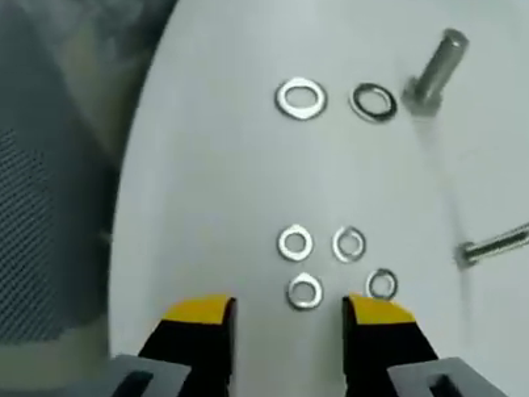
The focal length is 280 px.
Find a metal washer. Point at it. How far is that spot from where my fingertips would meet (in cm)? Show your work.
Where the fingertips would meet: pixel (286, 302), depth ≈ 12.5 cm
Metal washer: pixel (303, 279), depth ≈ 13.5 cm
Ahead = object depth - fingertip depth = 13.5 - 12.5 = 1.0 cm
Right of the fingertips ≈ 0.9 cm
Down from the fingertips ≈ -0.9 cm
Straight-line distance = √(ahead² + right² + down²) = √(1.0² + 0.9² + (-0.9)²) = 1.6 cm
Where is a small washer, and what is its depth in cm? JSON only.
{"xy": [296, 84], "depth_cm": 18.9}
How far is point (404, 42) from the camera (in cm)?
21.5
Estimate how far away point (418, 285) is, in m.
0.130
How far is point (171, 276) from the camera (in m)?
0.135
